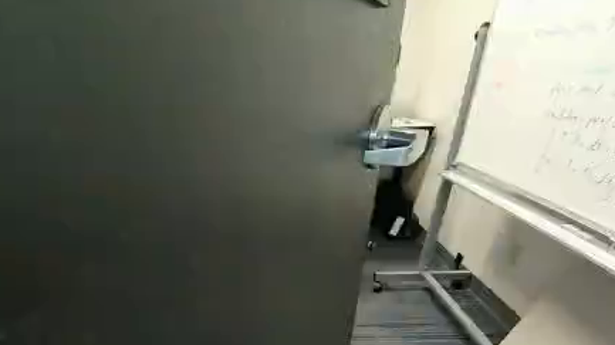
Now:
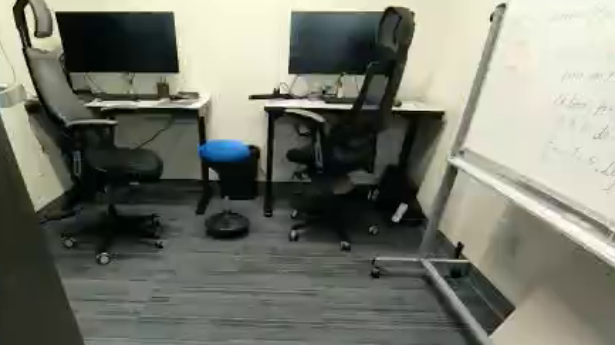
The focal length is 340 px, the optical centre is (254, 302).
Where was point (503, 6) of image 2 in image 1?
[487, 24]
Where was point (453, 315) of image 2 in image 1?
[458, 327]
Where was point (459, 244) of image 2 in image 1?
[458, 256]
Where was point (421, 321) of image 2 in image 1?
[425, 335]
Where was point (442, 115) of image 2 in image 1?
[432, 130]
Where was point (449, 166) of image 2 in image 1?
[443, 180]
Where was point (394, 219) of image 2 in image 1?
[391, 233]
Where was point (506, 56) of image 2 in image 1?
[492, 72]
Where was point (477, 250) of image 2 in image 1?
[477, 261]
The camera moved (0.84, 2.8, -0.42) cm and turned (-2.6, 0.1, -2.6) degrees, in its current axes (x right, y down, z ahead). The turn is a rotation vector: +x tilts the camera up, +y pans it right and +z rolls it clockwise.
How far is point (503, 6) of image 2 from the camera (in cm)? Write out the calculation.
Same point in image 1: (487, 24)
Lens distortion: too large to triangulate
Estimated depth ≈ 126.9 cm
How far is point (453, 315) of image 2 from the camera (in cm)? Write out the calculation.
Same point in image 1: (458, 327)
Lens distortion: small
Corrected for the turn = (458, 327) rotated by (2.6, -0.1, 2.6) degrees = (456, 321)
Disparity in y = 321 - 315 = 6 px, too small to triangulate
Estimated depth ≈ 170.5 cm
